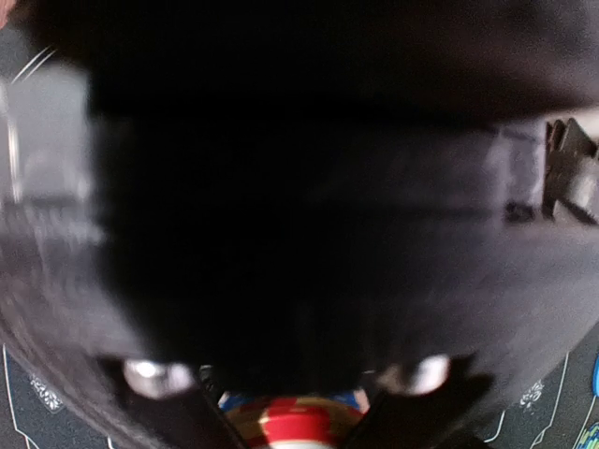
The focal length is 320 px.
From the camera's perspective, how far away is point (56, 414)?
82 mm

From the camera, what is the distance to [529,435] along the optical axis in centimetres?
11.7

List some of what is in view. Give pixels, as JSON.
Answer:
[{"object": "red-and-white chip", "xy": [285, 426]}]
